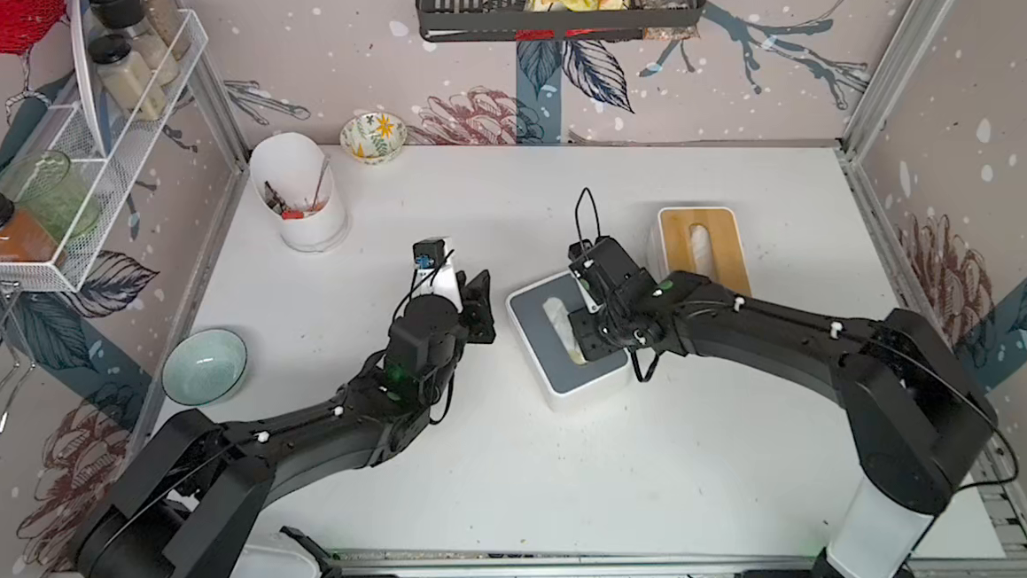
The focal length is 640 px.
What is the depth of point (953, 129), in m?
0.99
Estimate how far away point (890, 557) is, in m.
0.58
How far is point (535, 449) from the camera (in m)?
0.88
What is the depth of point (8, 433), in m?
0.62
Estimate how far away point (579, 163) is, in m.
1.20
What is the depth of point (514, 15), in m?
0.93
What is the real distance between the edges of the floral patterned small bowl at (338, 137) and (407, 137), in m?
0.12
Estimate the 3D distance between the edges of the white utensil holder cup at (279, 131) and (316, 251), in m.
0.20
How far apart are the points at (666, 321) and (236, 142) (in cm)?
92.5
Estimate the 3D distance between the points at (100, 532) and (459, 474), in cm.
47.7
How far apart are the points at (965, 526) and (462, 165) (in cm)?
91.1
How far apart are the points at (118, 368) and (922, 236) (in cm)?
126.5
